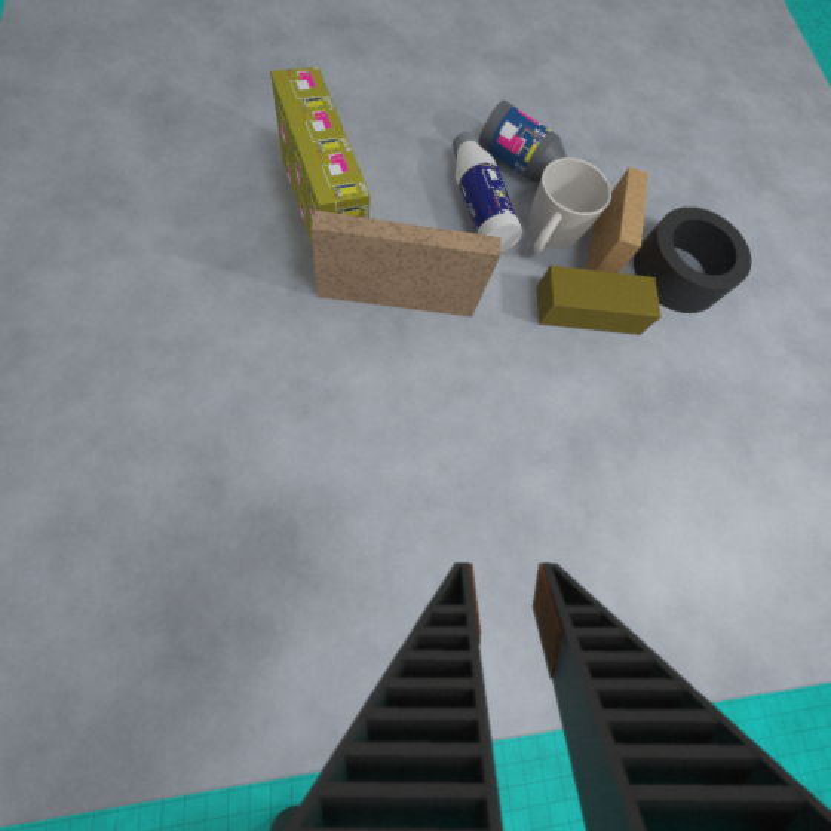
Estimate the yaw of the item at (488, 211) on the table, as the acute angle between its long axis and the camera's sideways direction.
75°
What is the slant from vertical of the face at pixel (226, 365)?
90°
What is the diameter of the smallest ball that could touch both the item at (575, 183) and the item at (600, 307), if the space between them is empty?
0.026 m
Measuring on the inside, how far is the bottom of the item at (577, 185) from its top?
0.056 m
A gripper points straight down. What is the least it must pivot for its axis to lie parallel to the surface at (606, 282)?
90°
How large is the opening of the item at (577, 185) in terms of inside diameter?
0.073 m
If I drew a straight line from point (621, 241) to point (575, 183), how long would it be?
0.121 m
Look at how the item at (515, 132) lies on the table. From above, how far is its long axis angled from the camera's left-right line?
37°
